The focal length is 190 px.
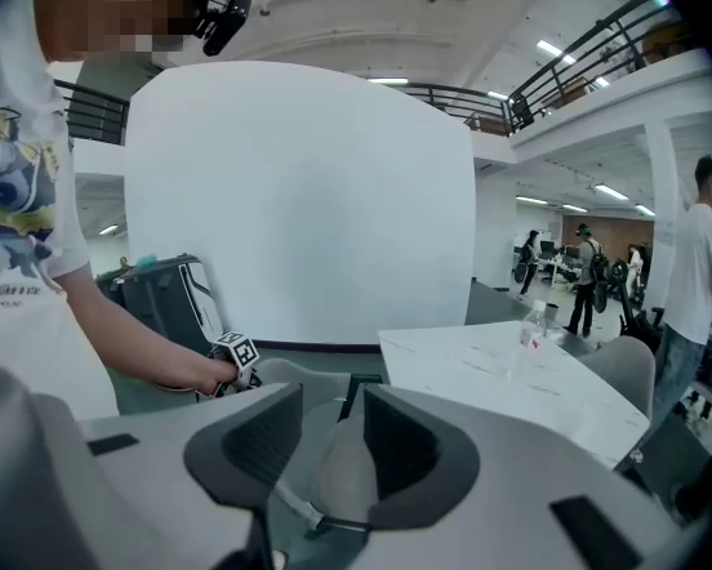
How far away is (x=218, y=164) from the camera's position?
1.428 metres

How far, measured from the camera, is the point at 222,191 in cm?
149.4

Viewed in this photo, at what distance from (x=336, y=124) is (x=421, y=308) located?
1698 millimetres

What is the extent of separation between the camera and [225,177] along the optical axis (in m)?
1.461

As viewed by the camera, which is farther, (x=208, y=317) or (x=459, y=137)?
(x=208, y=317)

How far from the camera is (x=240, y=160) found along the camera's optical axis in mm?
1421

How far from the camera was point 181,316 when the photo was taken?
1222 millimetres

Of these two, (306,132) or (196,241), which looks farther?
(196,241)

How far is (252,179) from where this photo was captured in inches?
57.70

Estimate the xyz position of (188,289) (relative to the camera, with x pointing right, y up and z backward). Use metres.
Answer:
(-1.415, -0.024, -1.315)

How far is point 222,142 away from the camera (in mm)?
1373

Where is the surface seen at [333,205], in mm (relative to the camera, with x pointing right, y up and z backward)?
(-172, 638, -1501)

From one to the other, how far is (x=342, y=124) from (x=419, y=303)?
162.1 cm

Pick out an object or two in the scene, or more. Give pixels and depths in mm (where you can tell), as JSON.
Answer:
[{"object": "table", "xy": [503, 363], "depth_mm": 525}, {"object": "chair", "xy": [336, 464]}]

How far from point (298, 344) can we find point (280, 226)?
1157 mm

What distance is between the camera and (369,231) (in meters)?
1.540

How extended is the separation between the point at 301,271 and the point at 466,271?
141.9 centimetres

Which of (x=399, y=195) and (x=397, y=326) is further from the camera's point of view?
(x=397, y=326)
